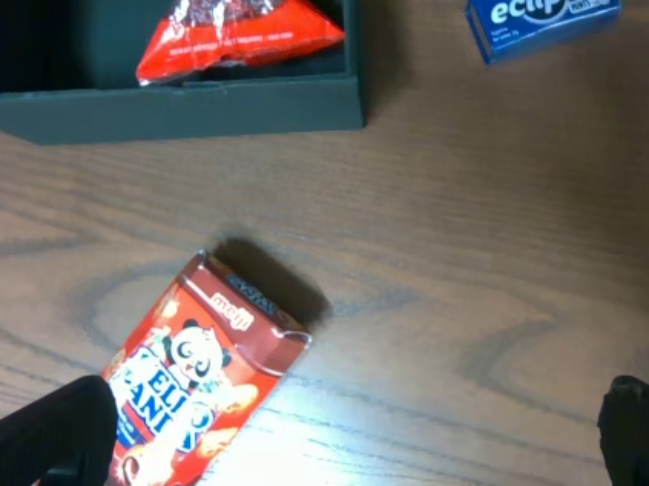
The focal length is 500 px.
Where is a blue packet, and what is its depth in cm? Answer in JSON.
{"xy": [553, 5], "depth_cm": 27.5}
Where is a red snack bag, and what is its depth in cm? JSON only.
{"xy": [240, 22], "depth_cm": 25.2}
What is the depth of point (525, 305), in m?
0.283
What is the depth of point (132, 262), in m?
0.297
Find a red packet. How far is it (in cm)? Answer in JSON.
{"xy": [215, 344], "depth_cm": 24.6}
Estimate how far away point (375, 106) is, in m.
0.299
